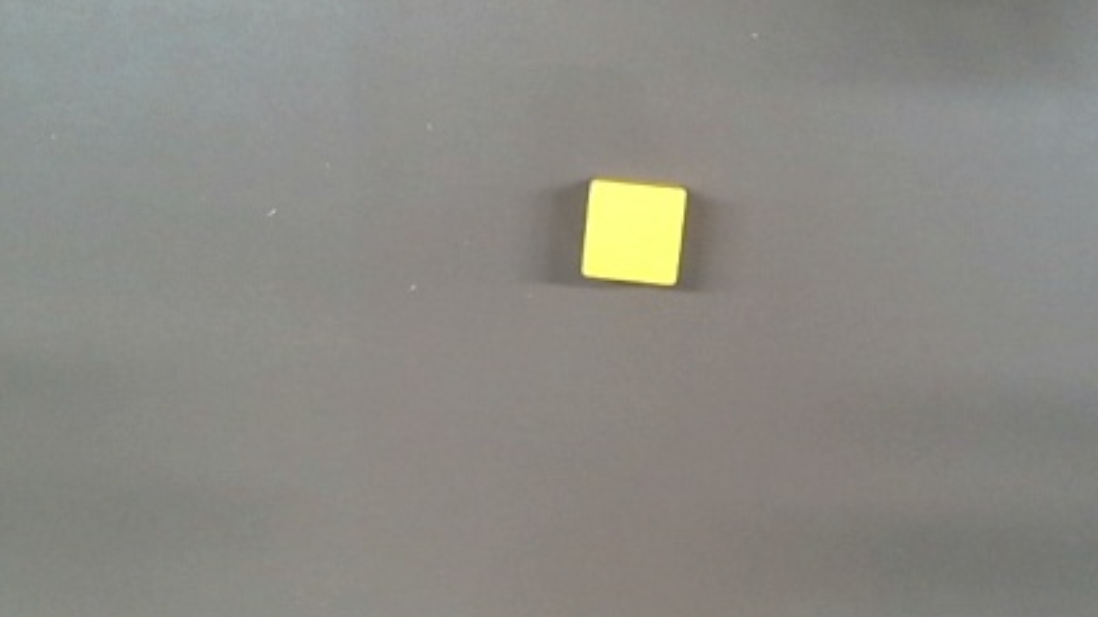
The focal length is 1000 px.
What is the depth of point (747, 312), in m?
0.565
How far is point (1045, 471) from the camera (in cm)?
57.8
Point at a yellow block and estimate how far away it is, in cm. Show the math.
Location: (633, 219)
Edges: (629, 282), (638, 182)
Apparent size = sqrt((638 - 629)^2 + (282 - 182)^2) = 100 px
Real size ≈ 5.1 cm
Distance = focal length * real size / apparent size = 1000 * 5.1 / 100 = 51.0 cm
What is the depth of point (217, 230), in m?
0.569
